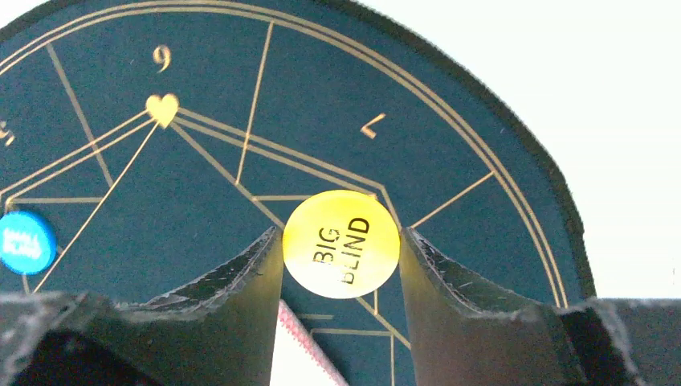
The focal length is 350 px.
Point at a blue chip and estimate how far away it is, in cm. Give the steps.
Position in the image: (26, 233)
Edges: (28, 211), (28, 274)
Apparent size = 274 - 211 = 63 px
Physical size ~ 5.2 cm
Depth = focal length * physical size / apparent size = 350 * 5.2 / 63 = 28.9 cm
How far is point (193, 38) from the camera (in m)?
0.228
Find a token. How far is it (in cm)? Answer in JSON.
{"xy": [341, 233], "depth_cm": 14.7}
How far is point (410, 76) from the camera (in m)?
0.215
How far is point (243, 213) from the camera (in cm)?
24.6
